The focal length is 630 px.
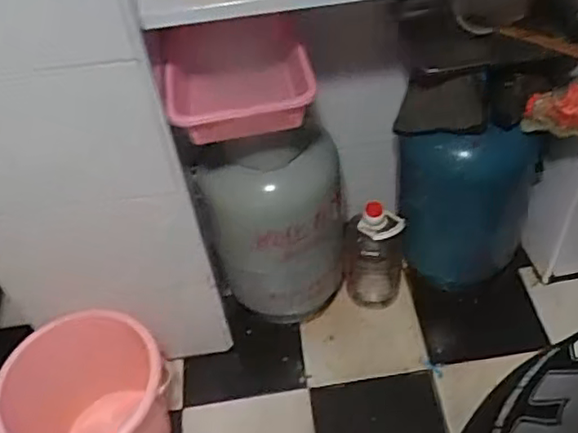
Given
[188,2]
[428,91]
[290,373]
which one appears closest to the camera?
[188,2]

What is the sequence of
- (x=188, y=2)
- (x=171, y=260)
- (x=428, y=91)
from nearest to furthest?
1. (x=188, y=2)
2. (x=428, y=91)
3. (x=171, y=260)

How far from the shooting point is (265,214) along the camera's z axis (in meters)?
1.34

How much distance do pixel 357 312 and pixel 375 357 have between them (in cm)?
12.9

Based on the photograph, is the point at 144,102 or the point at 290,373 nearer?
the point at 144,102

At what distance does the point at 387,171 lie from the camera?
1.58 m

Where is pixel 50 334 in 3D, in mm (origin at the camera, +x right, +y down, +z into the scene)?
(-554, 274, 1523)

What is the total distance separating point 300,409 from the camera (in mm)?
1464

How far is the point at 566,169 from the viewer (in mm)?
1455

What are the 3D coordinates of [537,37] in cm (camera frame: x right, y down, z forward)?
(47.2, -34.1, 116.2)

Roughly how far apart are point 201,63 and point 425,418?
92.1cm

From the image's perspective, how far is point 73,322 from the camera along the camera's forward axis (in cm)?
149.8

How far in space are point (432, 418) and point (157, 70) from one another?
957mm

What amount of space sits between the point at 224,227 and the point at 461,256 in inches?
24.53

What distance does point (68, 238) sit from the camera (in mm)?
1287

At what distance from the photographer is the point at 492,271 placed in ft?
5.30

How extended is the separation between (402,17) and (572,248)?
81.4 cm

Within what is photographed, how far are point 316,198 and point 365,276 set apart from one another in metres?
0.28

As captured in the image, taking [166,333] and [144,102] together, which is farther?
[166,333]

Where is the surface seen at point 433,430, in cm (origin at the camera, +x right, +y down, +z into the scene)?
(32.3, 47.6, 141.7)

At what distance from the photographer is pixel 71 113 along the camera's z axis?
40.25 inches

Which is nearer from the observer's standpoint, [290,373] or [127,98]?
[127,98]

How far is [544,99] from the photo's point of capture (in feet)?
3.82
